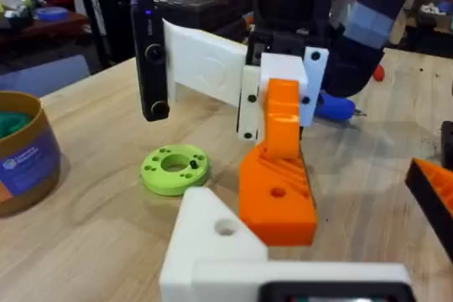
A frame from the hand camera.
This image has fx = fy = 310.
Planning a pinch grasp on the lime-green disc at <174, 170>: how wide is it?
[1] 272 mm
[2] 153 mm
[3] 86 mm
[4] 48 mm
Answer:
[3]
